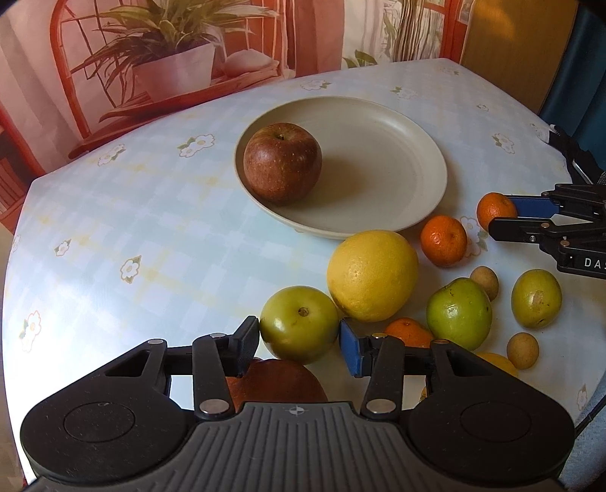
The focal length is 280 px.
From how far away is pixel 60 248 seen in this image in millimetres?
219

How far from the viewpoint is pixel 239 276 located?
0.647ft

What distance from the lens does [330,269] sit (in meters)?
0.159

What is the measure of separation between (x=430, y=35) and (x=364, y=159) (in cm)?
50.2

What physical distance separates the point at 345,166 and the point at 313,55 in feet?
1.116

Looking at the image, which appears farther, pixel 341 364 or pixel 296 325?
pixel 341 364

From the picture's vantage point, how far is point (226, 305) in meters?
0.187

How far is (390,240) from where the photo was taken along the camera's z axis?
0.495 feet

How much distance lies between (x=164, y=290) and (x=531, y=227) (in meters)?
0.259

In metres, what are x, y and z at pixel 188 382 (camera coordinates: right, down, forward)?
(-0.067, 0.079, 0.155)

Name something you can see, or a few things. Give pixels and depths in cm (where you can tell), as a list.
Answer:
- red apple (277,382)
- beige plate (398,151): 24.9 cm
- large yellow citrus (373,274): 14.4 cm
- tangerine (443,240): 17.6 cm
- green apple (299,322): 13.2 cm
- flowered tablecloth (133,227): 22.5 cm

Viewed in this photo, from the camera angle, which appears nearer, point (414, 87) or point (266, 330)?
point (266, 330)

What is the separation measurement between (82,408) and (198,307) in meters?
0.139

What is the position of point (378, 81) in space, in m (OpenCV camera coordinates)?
(0.120, -0.256, 0.349)

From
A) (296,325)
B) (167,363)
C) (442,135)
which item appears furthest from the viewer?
(442,135)

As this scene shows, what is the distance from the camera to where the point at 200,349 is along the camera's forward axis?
8.7 cm

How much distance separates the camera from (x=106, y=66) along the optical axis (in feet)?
0.926

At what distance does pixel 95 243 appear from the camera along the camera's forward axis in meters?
0.218
